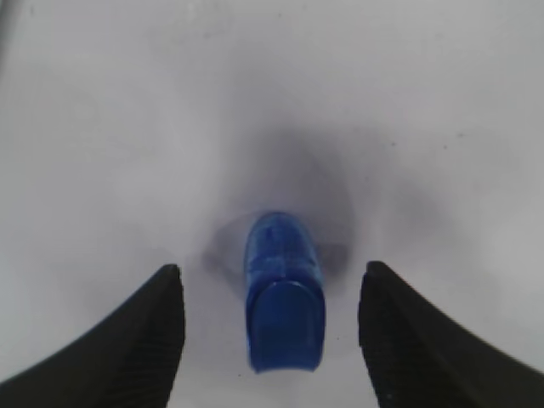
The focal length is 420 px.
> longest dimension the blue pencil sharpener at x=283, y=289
around 4.2 cm
